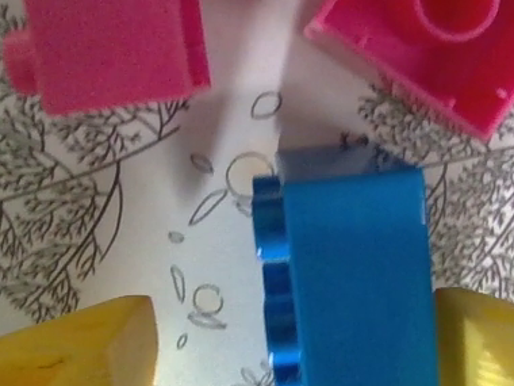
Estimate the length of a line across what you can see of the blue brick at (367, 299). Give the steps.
Actual span ≈ 2.4 cm
Opposite edges: (264, 309), (433, 293)
Span in the image = √((433 - 264)² + (309 - 293)²) = 170 px
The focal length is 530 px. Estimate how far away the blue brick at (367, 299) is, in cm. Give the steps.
Distance from the camera = focal length × actual span / span in the image = 530 × 2.4 / 170 = 7.5 cm
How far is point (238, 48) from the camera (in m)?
0.098
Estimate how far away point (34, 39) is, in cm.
6.6
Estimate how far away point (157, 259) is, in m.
0.100
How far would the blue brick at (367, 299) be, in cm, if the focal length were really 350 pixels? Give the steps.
Distance from the camera = focal length × actual span / span in the image = 350 × 2.4 / 170 = 4.9 cm
